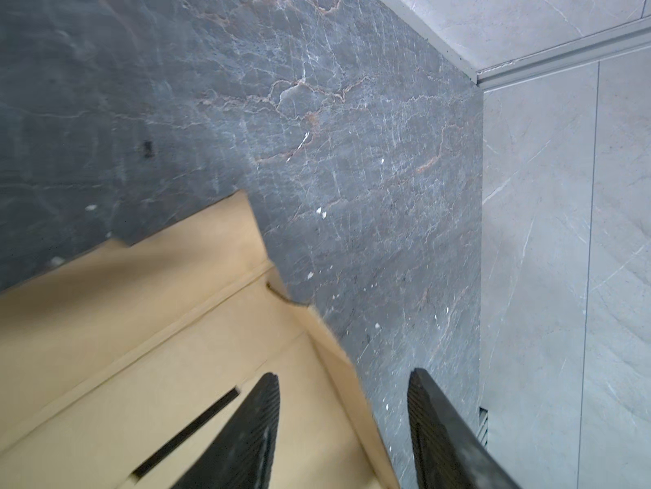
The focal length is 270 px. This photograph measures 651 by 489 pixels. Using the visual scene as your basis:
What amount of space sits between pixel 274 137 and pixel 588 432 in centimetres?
77.3

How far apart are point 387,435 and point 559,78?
632 millimetres

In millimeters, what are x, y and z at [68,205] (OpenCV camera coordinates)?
(-115, -17, 132)

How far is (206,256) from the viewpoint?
0.573 ft

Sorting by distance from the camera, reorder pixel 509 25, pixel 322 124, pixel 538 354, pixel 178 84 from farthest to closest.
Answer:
pixel 538 354 → pixel 509 25 → pixel 322 124 → pixel 178 84

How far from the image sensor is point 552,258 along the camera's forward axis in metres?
0.516

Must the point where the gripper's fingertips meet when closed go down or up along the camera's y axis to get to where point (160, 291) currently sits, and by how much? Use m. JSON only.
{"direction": "up", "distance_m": 0.023}

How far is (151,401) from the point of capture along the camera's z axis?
6.35 inches

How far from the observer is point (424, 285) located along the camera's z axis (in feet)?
1.250

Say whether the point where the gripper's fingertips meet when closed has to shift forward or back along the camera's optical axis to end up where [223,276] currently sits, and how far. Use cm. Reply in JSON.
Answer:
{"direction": "forward", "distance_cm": 8.6}

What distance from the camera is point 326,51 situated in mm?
228

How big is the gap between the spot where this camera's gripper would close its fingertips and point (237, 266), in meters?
0.118

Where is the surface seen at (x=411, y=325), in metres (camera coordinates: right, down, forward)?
(0.116, 0.101, 0.362)

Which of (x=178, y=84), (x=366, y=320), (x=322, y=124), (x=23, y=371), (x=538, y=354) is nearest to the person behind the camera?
(x=23, y=371)

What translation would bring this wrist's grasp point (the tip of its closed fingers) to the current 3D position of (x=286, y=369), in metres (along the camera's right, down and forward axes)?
(-0.037, 0.045, 0.127)

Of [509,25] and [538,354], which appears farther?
[538,354]

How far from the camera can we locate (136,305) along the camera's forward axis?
152 mm

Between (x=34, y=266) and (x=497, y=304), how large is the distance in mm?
707

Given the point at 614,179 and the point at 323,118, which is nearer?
the point at 323,118

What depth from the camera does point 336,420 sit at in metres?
0.268

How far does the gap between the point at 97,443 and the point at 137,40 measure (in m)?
0.190

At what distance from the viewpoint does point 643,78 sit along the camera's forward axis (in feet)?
1.288

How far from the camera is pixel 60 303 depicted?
0.133m

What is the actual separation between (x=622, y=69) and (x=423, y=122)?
1.264 feet

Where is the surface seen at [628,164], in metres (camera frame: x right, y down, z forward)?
(0.516, -0.126, 0.423)

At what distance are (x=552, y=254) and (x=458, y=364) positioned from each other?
0.280m
